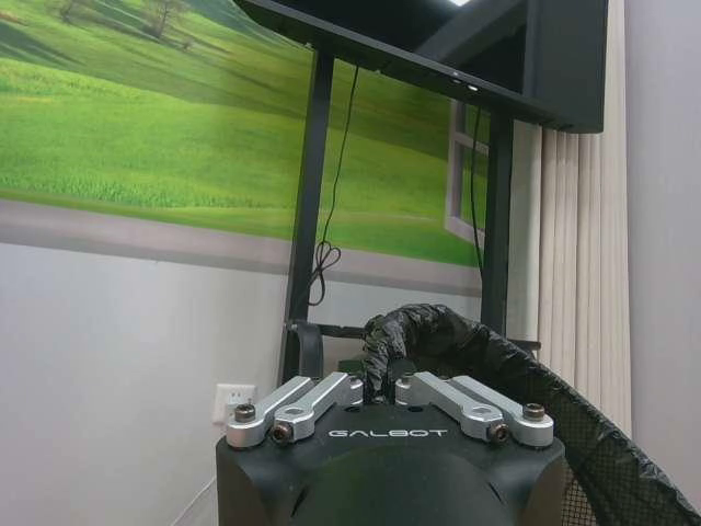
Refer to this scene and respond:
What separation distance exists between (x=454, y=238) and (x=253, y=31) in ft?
2.410

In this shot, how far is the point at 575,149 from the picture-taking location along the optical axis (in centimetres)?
121.0

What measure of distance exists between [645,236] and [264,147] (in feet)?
3.590

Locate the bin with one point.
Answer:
[570, 438]

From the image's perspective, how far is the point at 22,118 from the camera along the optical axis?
85.4 cm

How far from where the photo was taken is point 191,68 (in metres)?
0.981

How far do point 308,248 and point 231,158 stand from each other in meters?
0.300

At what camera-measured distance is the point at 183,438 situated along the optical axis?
0.914 meters

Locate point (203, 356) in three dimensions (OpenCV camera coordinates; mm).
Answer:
(-321, 193, 942)

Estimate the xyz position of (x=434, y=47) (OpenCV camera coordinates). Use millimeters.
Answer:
(181, -475, 926)

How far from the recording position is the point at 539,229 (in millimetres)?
1143

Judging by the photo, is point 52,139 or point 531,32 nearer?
point 52,139

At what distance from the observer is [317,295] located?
3.446ft

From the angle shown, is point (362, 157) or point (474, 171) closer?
point (362, 157)

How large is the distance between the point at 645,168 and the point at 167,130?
1308mm

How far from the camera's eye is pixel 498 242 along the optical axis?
3.606 ft

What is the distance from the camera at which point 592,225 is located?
1.204 m

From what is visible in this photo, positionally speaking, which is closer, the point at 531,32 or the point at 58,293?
the point at 58,293
